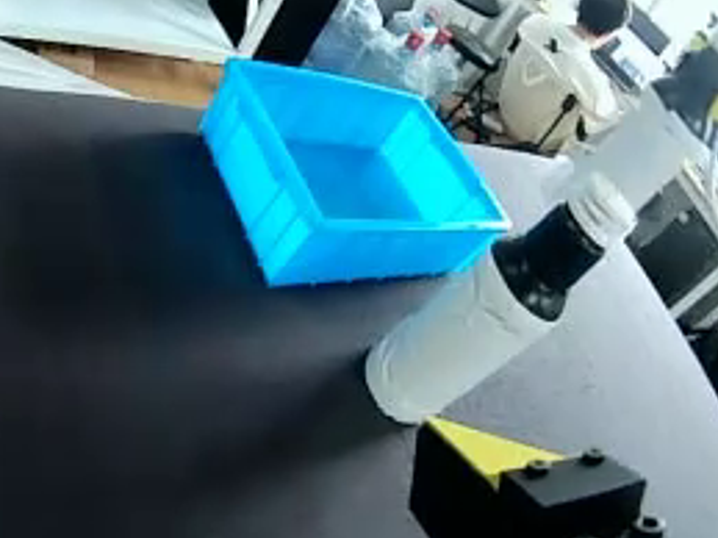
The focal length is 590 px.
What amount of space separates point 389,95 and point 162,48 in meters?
1.315

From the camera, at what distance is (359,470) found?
349 mm

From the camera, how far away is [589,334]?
64.8 centimetres

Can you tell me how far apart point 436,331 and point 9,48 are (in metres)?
1.451

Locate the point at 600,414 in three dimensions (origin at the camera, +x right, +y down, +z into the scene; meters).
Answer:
(0.258, 0.151, 0.562)

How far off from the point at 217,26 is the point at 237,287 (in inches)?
67.03

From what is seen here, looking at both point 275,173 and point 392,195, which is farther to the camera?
point 392,195

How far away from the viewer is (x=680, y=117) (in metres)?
0.359

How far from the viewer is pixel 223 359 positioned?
34.0 centimetres

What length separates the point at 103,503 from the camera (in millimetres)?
244

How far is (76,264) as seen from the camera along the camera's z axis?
0.313 metres

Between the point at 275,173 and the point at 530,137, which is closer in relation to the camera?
the point at 275,173

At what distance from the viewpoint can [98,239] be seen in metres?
0.333

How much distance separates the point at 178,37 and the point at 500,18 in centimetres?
167.1

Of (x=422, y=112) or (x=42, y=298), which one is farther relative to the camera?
(x=422, y=112)

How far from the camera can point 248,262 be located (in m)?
0.400

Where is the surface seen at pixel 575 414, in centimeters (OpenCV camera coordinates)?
(21.7, 14.1, 53.3)
